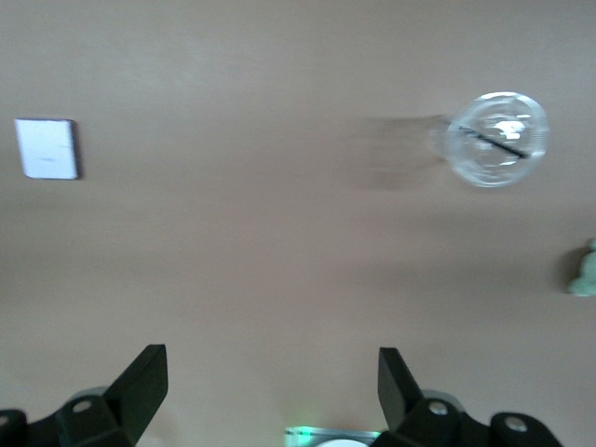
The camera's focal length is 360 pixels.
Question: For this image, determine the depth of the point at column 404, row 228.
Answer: The point at column 404, row 228 sits about 55.4 centimetres away.

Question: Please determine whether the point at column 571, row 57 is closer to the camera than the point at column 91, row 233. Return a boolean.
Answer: True

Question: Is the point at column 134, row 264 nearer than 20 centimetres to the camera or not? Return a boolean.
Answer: False

